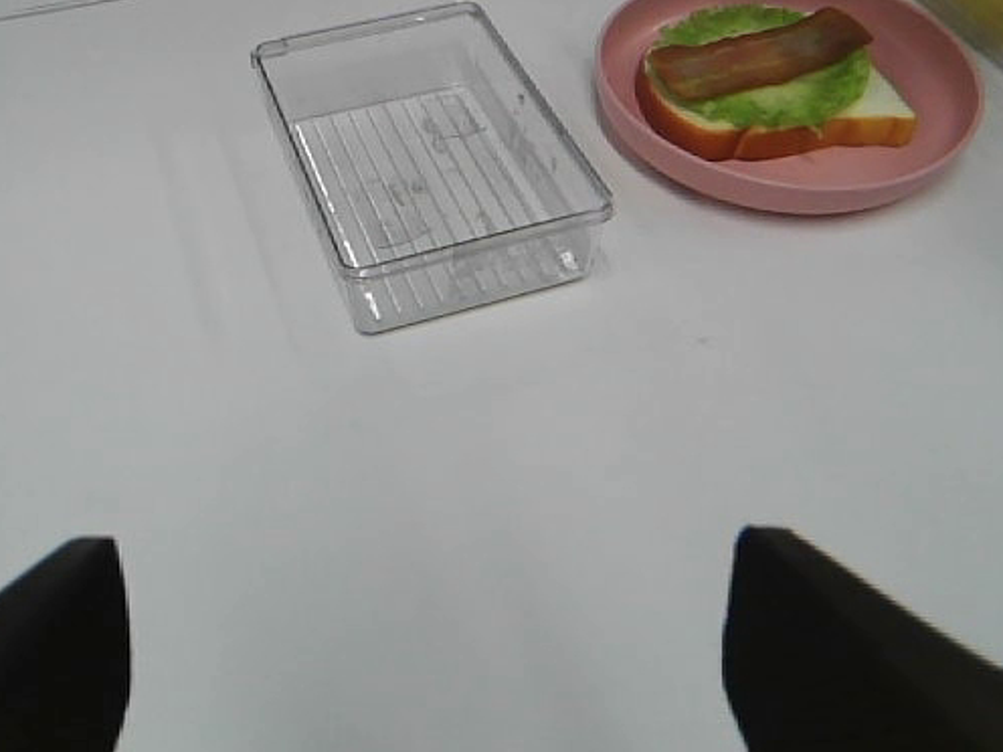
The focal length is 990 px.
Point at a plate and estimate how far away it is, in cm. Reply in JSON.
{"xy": [915, 49], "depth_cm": 58.8}
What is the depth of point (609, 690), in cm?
36.3
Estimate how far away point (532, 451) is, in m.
0.432
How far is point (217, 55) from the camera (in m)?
0.631
